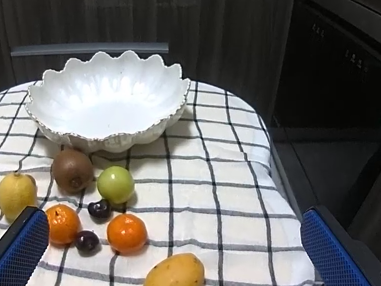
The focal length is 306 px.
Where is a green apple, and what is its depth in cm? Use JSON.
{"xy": [116, 184], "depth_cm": 36.7}
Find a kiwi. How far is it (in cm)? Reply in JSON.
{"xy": [72, 169], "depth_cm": 37.9}
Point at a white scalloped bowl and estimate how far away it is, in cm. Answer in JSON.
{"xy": [111, 102], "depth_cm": 58.7}
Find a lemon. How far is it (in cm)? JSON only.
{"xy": [15, 195], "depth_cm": 32.2}
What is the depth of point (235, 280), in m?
0.295
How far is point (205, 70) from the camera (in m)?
1.064
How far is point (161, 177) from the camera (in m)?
0.431
